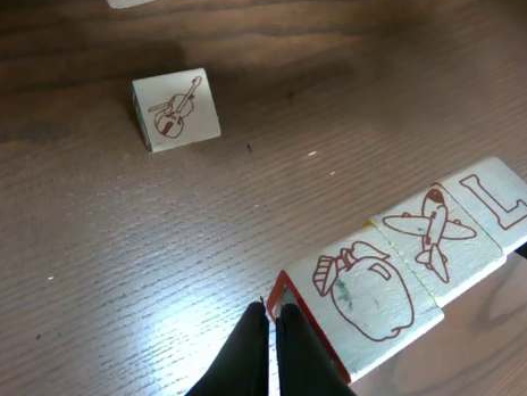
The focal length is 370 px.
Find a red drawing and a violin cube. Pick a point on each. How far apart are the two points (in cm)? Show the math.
Red drawing: at (360, 280), depth ≈ 9.1 cm
Violin cube: at (172, 96), depth ≈ 15.2 cm
Offset across the image ≈ 8.8 cm
Depth offset = 15.2 - 9.1 = 6.1 cm
Straight-line distance = √(offset across the image² + depth offset²) = √(8.8² + 6.1²) = 10.7 cm
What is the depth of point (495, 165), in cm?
12.3
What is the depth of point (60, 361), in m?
0.171
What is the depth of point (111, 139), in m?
0.172
